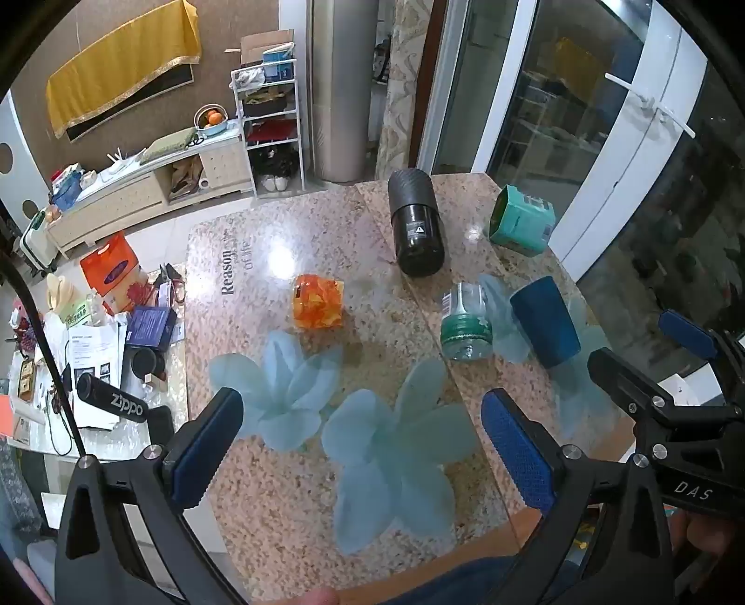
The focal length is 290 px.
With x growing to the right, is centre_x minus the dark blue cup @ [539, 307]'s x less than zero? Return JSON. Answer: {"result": "yes"}
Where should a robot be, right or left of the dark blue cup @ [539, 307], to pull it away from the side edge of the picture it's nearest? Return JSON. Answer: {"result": "left"}
